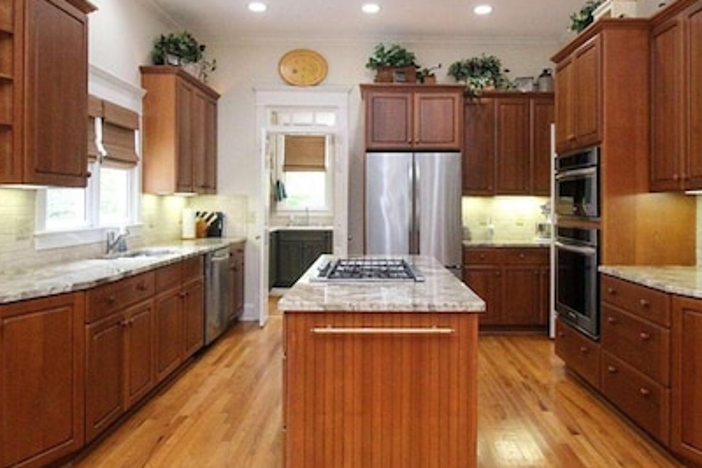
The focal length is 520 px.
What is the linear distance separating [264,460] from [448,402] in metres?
1.18

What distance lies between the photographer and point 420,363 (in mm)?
2071

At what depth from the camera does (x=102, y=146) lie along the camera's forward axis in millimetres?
3986

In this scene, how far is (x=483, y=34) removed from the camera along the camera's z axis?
5432mm

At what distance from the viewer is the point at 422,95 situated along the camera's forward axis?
510 cm

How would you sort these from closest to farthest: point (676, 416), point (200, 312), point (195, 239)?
point (676, 416), point (200, 312), point (195, 239)

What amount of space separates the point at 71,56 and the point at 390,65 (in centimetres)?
305

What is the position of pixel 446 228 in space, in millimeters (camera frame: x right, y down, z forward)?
(950, -58, 5051)

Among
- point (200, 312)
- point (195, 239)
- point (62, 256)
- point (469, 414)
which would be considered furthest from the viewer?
point (195, 239)

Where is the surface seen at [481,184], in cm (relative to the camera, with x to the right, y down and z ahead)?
(139, -52, 540)

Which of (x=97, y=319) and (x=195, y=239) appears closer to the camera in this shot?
(x=97, y=319)

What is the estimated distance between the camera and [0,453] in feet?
7.72

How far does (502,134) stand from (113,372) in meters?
4.15

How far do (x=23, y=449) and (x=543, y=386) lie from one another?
3113mm

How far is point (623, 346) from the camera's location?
3014 mm

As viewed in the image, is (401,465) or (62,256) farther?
(62,256)

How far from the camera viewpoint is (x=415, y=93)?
510 cm

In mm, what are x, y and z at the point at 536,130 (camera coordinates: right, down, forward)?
(1958, -1093, 5324)

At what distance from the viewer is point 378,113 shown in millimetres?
5118

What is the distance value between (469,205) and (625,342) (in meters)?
2.84

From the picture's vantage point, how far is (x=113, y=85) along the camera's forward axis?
161 inches

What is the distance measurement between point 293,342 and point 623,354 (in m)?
2.08
